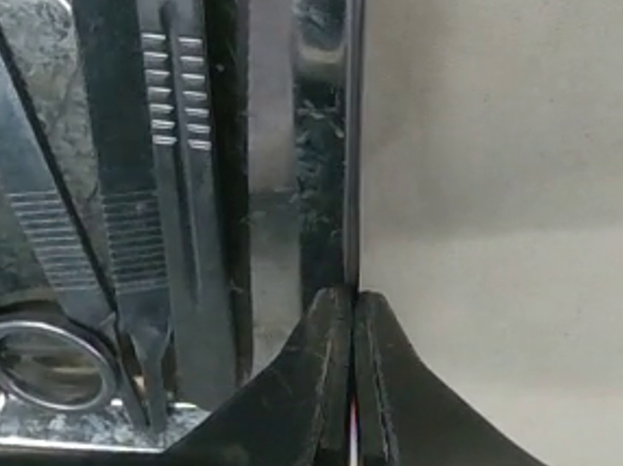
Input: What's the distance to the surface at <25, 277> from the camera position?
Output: 0.174 metres
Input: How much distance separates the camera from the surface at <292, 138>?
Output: 0.143 metres
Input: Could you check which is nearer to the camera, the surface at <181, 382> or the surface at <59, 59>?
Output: The surface at <59, 59>
